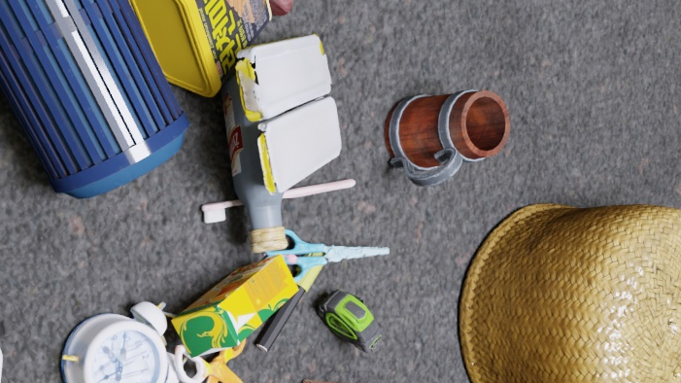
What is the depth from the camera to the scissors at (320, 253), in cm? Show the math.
Edge pixels: (285, 233), (390, 252)
Real size across the view ≈ 10.9 cm
Apparent size = √((390 - 285)² + (252 - 233)²) = 107 px
Focal length ≈ 890 px
Depth = focal length · real size / apparent size = 890 · 10.9 / 107 = 90.7 cm
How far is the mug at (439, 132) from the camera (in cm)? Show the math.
Edge pixels: (384, 135), (509, 134)
Real size across the view ≈ 13.0 cm
Apparent size = √((509 - 384)² + (135 - 134)²) = 125 px
Depth = focal length · real size / apparent size = 890 · 13.0 / 125 = 92.6 cm
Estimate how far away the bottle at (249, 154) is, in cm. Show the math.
Edge pixels: (228, 78), (275, 250)
Real size across the view ≈ 16.7 cm
Apparent size = √((275 - 228)² + (250 - 78)²) = 178 px
Depth = focal length · real size / apparent size = 890 · 16.7 / 178 = 83.5 cm
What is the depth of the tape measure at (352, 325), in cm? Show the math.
Edge pixels: (319, 298), (378, 341)
Real size across the view ≈ 7.5 cm
Apparent size = √((378 - 319)² + (341 - 298)²) = 73 px
Depth = focal length · real size / apparent size = 890 · 7.5 / 73 = 91.4 cm
